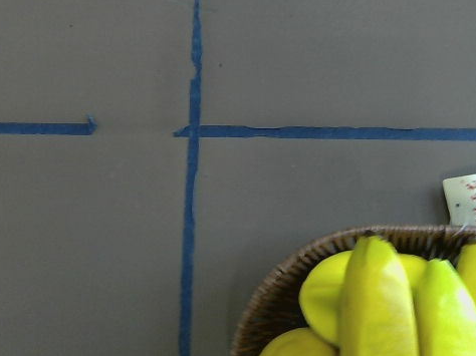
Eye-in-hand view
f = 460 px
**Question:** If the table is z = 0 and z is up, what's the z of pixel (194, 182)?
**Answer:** 0.0cm.

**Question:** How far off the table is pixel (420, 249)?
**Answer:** 3.5cm.

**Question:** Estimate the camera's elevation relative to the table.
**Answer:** 38.4cm.

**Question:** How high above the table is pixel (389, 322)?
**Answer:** 10.8cm.

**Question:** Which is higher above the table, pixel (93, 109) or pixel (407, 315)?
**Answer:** Pixel (407, 315).

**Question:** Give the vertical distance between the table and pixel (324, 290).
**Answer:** 6.7cm.

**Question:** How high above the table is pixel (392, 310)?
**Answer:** 10.6cm.

